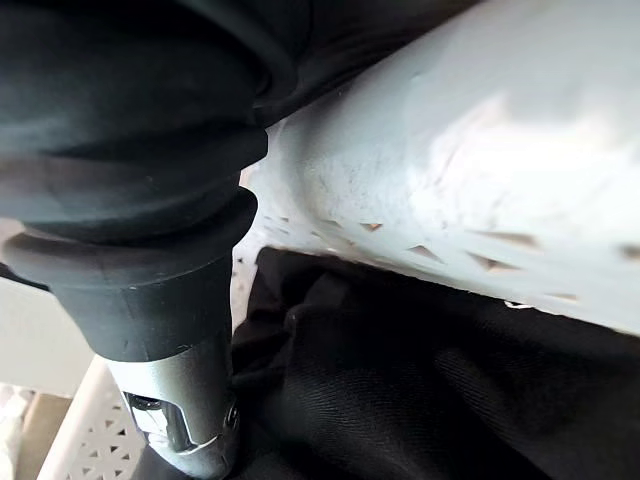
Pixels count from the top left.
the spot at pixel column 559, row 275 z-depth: 6.0 centimetres
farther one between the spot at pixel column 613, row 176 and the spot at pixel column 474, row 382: the spot at pixel column 474, row 382
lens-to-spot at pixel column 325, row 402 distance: 8.2 centimetres
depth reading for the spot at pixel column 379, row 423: 7.7 centimetres
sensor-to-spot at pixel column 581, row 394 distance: 7.3 centimetres
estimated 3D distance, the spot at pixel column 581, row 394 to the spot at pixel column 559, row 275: 3.7 centimetres
